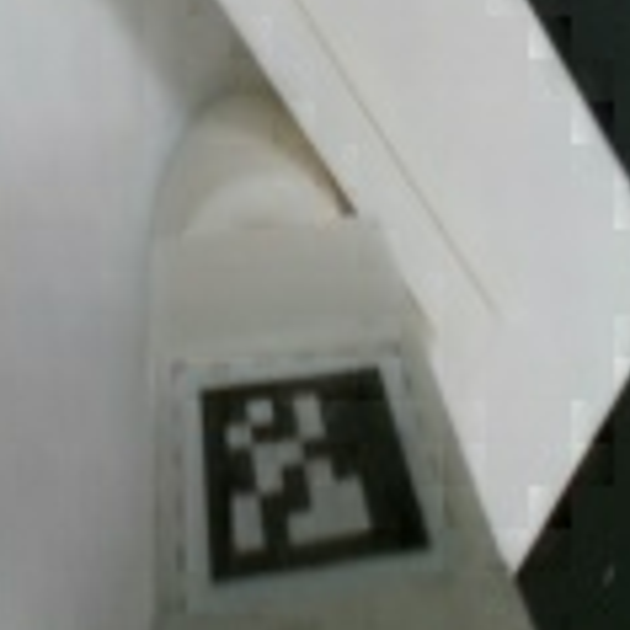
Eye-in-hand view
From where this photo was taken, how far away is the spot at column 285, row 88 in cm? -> 11.9 centimetres
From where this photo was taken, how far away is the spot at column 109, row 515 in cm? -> 15.8 centimetres
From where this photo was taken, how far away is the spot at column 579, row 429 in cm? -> 13.8 centimetres
